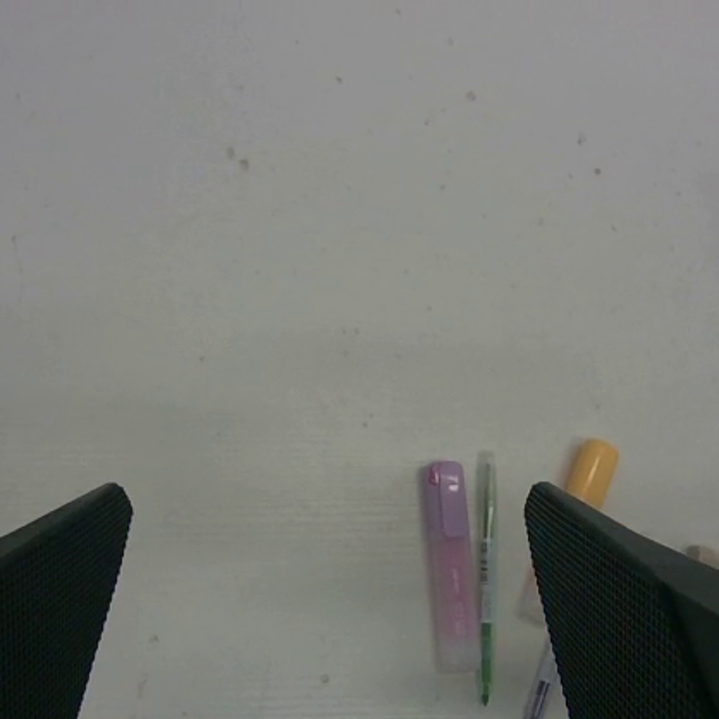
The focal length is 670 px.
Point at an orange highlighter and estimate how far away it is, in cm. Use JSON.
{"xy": [597, 456], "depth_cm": 41.4}
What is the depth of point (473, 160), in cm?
46.7
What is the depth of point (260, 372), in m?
0.390
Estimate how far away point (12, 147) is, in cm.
38.5
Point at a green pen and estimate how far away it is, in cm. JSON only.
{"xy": [487, 554], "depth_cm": 39.2}
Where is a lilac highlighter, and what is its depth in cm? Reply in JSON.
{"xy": [444, 482], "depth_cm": 38.8}
